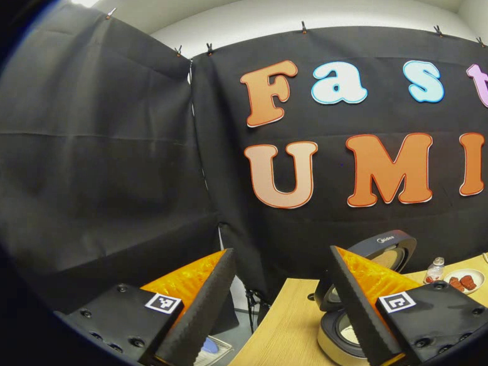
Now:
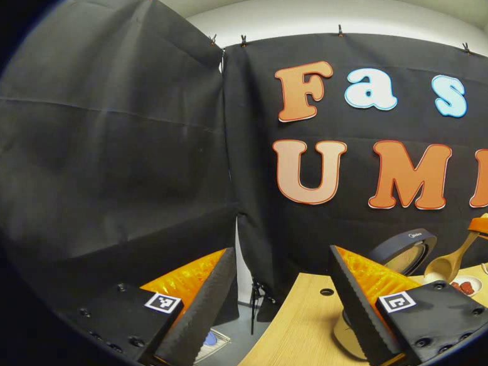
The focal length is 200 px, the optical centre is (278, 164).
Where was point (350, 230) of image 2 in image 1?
[334, 232]
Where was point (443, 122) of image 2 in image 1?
[420, 109]
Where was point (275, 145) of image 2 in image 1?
[247, 151]
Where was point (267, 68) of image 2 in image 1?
[232, 74]
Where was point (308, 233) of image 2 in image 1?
[291, 237]
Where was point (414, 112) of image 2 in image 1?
[387, 101]
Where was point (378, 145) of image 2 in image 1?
[351, 140]
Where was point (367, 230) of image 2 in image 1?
[352, 230]
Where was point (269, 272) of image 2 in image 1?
[260, 278]
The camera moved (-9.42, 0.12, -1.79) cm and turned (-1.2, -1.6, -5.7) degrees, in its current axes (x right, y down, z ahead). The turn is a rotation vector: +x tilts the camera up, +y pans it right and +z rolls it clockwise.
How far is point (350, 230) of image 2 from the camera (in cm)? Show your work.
Match in image 1: (334, 232)
Lens distortion: too large to triangulate
Depth ≈ 79.2 cm
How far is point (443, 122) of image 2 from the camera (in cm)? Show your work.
Match in image 1: (420, 109)
Lens distortion: too large to triangulate
Depth ≈ 63.0 cm
